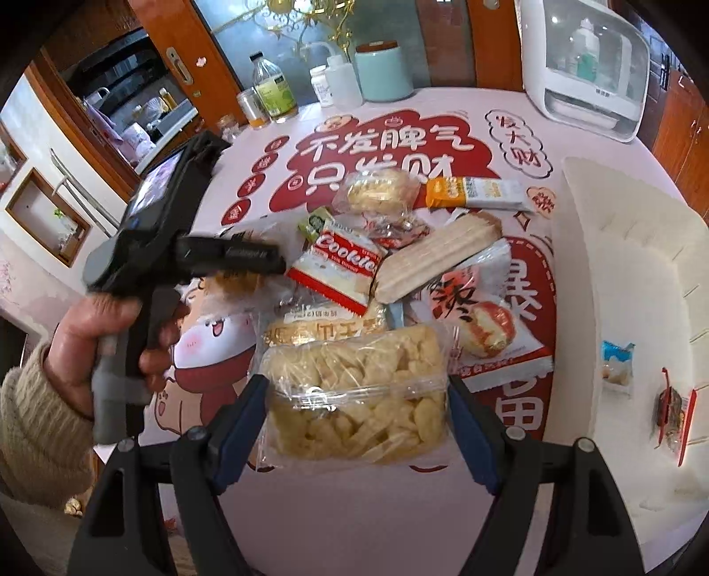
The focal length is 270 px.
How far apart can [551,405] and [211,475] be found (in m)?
0.224

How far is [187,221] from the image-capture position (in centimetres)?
13.9

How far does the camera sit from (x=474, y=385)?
169 mm

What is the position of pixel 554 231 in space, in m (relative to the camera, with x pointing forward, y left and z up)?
(0.216, -0.204, 0.075)

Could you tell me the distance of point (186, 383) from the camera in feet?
0.876

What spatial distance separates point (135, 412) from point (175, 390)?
0.167m

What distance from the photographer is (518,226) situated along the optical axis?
247 mm

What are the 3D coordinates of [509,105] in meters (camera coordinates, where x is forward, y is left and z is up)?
(0.364, -0.309, 0.399)

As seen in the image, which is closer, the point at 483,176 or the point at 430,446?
the point at 430,446

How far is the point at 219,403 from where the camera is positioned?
0.245m

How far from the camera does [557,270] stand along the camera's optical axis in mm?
201

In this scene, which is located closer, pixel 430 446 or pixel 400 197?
pixel 430 446

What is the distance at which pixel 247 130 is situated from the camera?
570 mm

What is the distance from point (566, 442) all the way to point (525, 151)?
0.383 metres

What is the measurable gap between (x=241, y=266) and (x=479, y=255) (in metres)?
0.175

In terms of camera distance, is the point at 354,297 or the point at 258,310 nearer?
the point at 354,297

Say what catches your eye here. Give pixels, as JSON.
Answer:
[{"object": "puffed-snack bag", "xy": [355, 395]}]

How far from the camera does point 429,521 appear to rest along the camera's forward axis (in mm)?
154
